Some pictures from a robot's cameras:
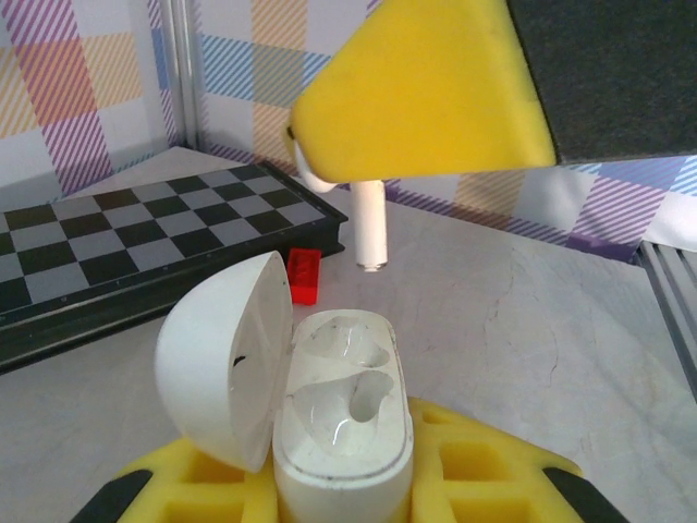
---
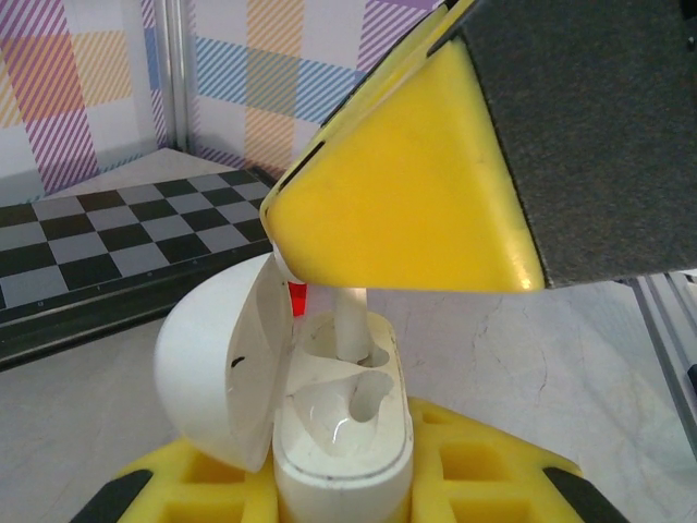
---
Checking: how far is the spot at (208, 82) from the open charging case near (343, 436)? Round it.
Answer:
29in or so.
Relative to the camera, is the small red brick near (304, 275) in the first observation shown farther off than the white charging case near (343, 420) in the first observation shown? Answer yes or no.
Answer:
Yes
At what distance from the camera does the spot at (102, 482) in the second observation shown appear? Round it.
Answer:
That's 10in.
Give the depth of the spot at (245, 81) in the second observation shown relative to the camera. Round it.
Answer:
The spot at (245, 81) in the second observation shown sits about 26in away.
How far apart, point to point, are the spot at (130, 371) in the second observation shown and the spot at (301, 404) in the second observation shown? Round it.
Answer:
Estimated: 12in.
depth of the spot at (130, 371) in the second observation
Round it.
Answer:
Somewhere near 13in.
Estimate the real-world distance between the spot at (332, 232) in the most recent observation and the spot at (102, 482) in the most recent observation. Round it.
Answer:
~11in
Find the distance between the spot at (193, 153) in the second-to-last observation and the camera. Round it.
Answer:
About 27in.
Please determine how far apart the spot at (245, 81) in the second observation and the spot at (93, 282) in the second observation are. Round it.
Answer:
roughly 18in
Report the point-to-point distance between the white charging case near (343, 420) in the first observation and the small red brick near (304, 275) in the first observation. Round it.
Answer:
14in
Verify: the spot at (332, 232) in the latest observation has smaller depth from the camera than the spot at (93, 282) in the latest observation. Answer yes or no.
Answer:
Yes
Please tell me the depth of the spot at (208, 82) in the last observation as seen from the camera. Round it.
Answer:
It's 27in away.
